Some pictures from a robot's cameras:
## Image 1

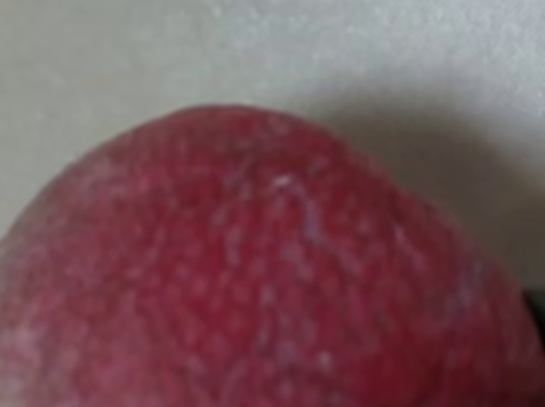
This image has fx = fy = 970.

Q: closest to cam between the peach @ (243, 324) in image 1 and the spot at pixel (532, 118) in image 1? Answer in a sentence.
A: The nearer one is the peach @ (243, 324) in image 1.
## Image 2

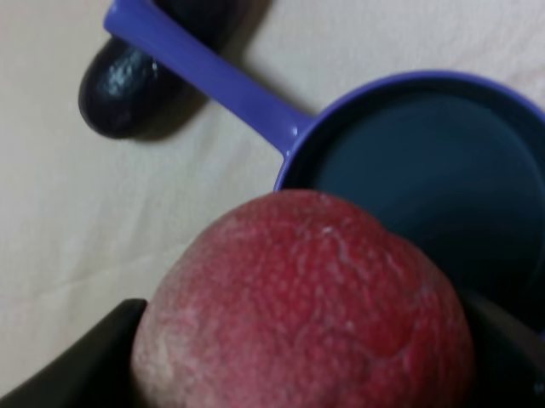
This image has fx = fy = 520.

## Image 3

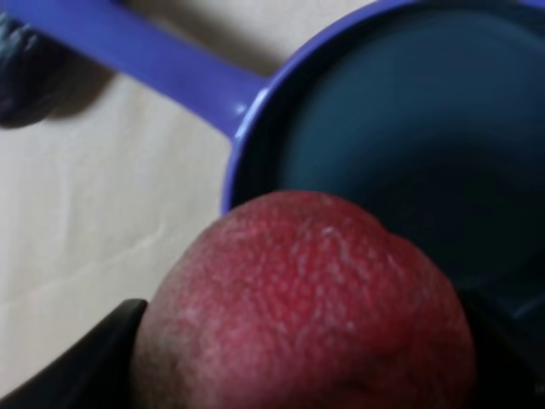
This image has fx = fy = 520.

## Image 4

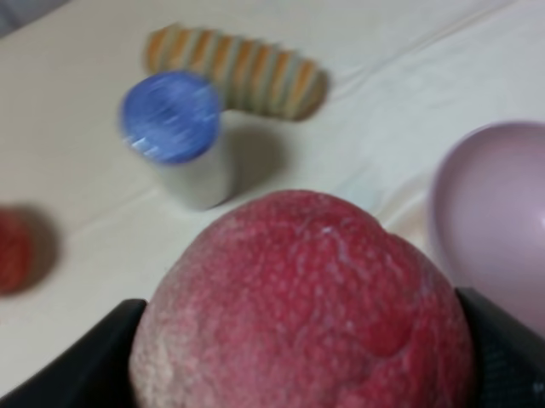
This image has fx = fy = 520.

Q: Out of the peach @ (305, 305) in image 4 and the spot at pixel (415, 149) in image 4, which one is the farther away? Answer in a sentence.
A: The spot at pixel (415, 149) in image 4 is the farther one.
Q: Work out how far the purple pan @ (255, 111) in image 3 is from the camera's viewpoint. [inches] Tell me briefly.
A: Estimated at 6.5 inches.
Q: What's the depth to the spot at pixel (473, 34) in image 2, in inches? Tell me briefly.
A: Roughly 10.5 inches.
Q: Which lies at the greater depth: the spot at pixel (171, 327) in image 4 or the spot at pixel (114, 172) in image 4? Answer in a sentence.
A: The spot at pixel (114, 172) in image 4 is further.
